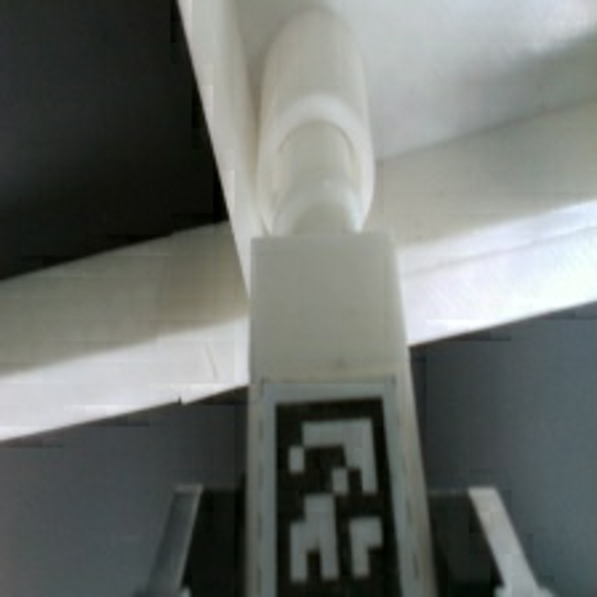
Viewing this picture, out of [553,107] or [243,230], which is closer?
[243,230]

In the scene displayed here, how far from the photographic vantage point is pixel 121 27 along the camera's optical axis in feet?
0.424

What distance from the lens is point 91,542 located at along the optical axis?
0.271 metres

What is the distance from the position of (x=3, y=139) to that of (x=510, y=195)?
0.553 ft

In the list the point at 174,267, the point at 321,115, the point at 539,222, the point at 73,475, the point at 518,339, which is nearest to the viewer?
the point at 321,115

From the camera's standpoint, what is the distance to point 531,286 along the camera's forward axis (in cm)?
13.8

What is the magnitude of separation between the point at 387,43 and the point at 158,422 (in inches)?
6.15

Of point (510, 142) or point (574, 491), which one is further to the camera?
point (574, 491)

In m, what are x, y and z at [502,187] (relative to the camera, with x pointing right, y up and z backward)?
(0.063, 0.019, -0.134)

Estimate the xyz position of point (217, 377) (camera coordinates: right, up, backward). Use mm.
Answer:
(-31, -17, -153)

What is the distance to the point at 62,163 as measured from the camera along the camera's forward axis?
5.88 inches

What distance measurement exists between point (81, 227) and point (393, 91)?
0.118 m

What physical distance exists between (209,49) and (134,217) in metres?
0.077

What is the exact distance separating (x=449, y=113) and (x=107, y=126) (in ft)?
0.376

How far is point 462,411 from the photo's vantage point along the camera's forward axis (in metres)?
0.219

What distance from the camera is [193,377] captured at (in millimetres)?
153

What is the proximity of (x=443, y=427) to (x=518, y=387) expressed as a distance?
0.124 ft

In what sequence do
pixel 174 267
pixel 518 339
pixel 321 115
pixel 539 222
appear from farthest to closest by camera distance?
pixel 518 339 → pixel 174 267 → pixel 539 222 → pixel 321 115

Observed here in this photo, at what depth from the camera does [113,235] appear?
163mm

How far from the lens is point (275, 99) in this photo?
0.101m

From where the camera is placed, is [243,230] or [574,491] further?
[574,491]

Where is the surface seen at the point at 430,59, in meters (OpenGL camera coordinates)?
(0.040, 0.041, -0.132)

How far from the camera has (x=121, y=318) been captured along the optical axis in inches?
5.98
